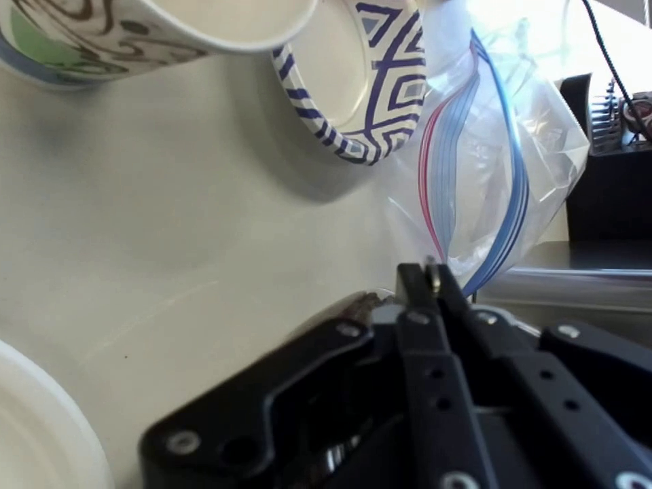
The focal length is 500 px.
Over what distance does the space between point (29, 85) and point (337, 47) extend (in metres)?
0.20

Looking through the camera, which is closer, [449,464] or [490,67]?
[449,464]

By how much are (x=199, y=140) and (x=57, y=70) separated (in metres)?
0.09

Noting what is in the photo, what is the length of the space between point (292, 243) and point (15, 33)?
0.18m

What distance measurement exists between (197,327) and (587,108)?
66.5 cm

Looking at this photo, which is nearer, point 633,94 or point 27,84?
point 27,84

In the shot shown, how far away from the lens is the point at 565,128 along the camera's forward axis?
1.311 feet

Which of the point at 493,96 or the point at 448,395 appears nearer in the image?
the point at 448,395

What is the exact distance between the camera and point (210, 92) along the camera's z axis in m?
0.27

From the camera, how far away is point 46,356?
204 millimetres

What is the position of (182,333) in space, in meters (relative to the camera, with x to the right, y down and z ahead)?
(-0.072, 0.045, 0.250)

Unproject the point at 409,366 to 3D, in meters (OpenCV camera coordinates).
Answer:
(0.017, 0.024, 0.099)

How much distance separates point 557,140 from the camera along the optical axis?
0.40 metres

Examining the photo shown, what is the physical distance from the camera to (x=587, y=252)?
0.54 m

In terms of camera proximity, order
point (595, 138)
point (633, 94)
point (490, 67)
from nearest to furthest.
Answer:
1. point (490, 67)
2. point (595, 138)
3. point (633, 94)

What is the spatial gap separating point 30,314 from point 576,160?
365 millimetres

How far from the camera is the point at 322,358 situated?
4.26 inches

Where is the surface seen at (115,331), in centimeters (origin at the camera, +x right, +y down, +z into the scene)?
(-9.5, 3.9, 22.5)

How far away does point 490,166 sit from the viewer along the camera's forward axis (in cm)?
34.6

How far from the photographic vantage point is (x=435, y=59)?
1.445ft

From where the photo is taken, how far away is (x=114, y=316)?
225mm

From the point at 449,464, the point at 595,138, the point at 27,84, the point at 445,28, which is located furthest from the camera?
the point at 595,138

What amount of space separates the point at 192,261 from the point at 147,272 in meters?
0.03
